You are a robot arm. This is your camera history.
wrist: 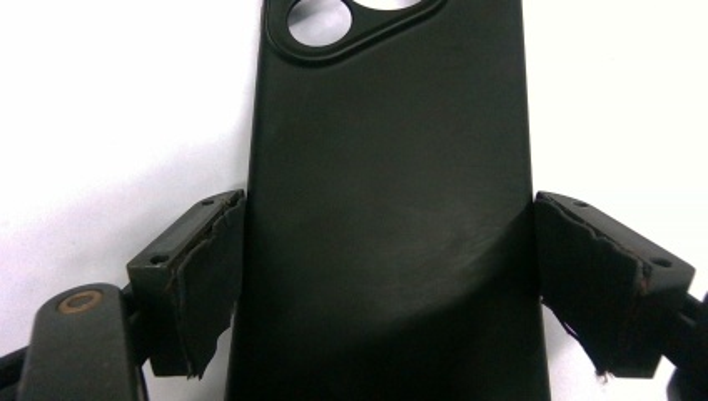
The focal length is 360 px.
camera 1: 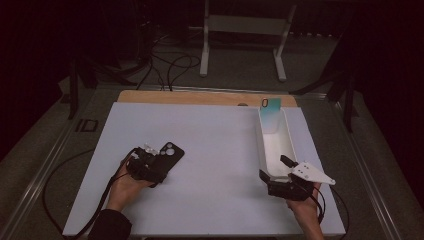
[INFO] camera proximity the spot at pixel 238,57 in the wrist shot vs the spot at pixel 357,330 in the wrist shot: the spot at pixel 357,330 in the wrist shot
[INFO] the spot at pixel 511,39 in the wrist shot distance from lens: 10 centimetres
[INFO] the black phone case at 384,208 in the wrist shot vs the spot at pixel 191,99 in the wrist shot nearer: the black phone case at 384,208 in the wrist shot
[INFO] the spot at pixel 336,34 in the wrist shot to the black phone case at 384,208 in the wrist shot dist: 5 centimetres
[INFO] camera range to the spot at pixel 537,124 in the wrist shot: 11 centimetres
